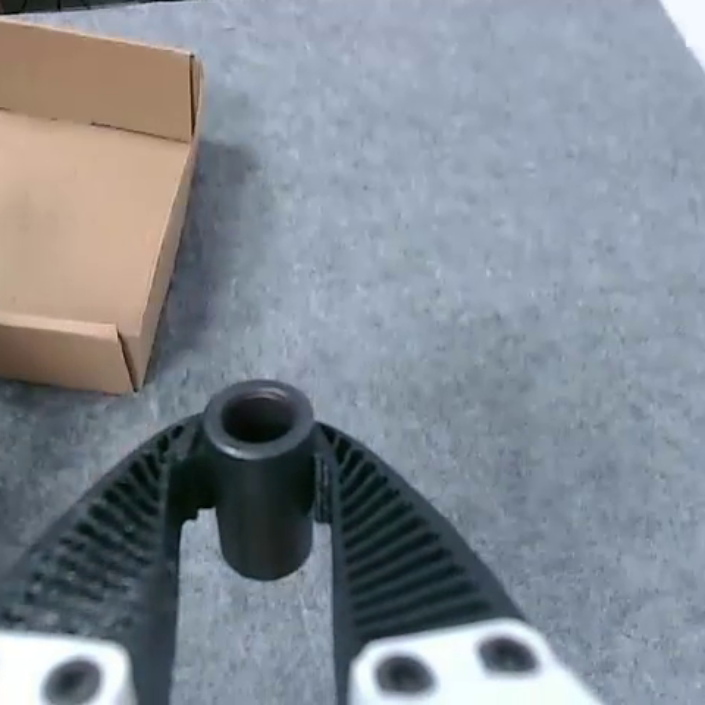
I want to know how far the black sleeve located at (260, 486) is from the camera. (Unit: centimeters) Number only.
11.9
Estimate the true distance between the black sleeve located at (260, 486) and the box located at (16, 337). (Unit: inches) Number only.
8.5
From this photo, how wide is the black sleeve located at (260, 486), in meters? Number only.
0.019
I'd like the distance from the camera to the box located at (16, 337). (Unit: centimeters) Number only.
29.8
